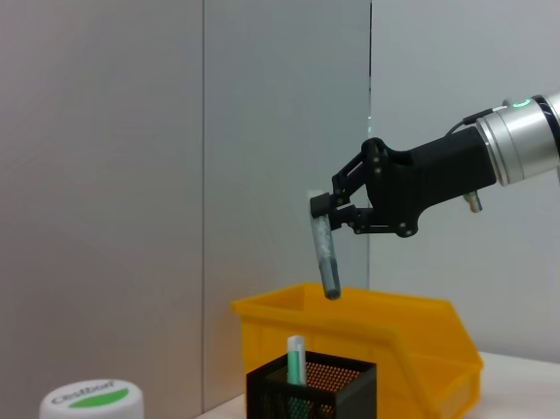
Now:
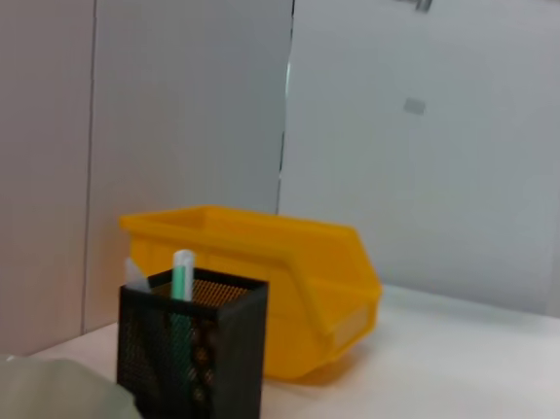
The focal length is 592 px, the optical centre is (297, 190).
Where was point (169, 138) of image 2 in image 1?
[268, 224]
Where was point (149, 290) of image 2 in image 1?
[269, 375]
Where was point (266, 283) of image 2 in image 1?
[374, 364]
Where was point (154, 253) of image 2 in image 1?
[263, 335]
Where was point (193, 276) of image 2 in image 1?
[305, 360]
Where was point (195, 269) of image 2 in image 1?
[306, 353]
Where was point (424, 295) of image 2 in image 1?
[525, 362]
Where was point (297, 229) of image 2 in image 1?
[393, 305]
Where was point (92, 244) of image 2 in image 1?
[207, 328]
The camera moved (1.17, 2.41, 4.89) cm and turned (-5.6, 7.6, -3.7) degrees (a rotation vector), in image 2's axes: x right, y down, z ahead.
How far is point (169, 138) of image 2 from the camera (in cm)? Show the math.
Same point in image 1: (268, 224)
Lens distortion: small
With the camera's turn undone = (268, 224) rotated by (5.6, -7.6, 3.7) degrees = (188, 162)
Shift in y = 162 − 138 = 24 px
Pixels from centre = 162 − 190 = -28 px
Depth = (focal length × move down − pixels from centre × move ahead) / shift = (592 × 2.41 − (-28) × 4.89) / 24 = (1426.72 − (-136.92)) / 24 = 1563.64 / 24 = 65.2 cm
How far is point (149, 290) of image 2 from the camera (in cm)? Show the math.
Same point in image 1: (269, 375)
Lens distortion: small
With the camera's turn undone = (269, 375) rotated by (5.6, -7.6, 3.7) degrees = (181, 311)
Shift in x = 181 − 149 = 32 px
Pixels from centre = 181 − 297 = -116 px
Depth = (focal length × move right − pixels from centre × move ahead) / shift = (592 × 1.17 − (-116) × 4.89) / 32 = (692.64 − (-567.24)) / 32 = 1259.88 / 32 = 39.4 cm
